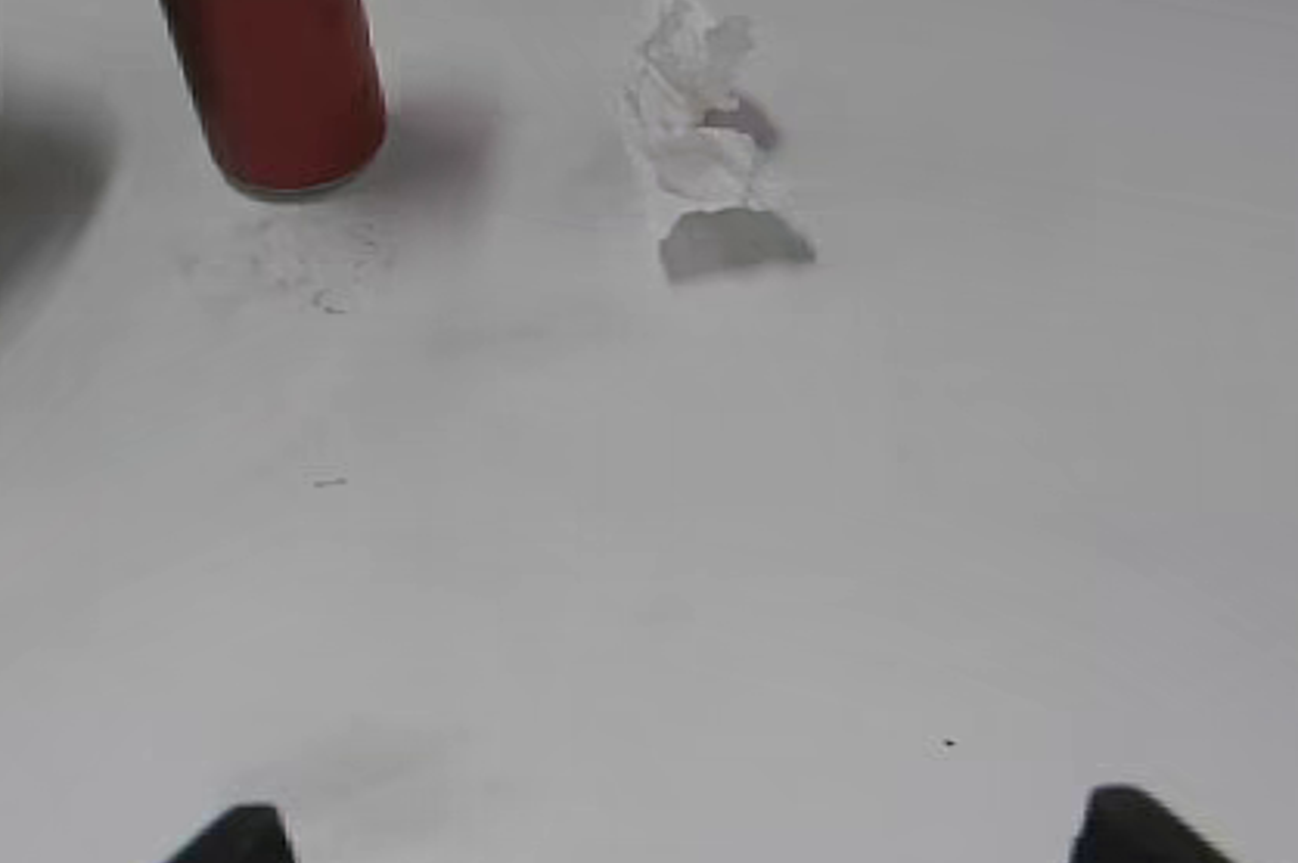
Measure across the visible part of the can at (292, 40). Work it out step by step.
Actual size ≈ 4.9 cm
Edges: (184, 65), (366, 24)
Size in pixels = √((366 − 184)² + (65 − 24)²) = 187 px
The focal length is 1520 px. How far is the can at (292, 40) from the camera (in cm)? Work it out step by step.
Distance = focal length × actual size / size in pixels = 1520 × 4.9 / 187 = 39.8 cm
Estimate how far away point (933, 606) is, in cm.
34.7
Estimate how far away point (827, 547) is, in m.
0.359
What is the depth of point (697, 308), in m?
0.407
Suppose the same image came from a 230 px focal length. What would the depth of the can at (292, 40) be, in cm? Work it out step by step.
Distance = focal length × actual size / size in pixels = 230 × 4.9 / 187 = 6.0 cm
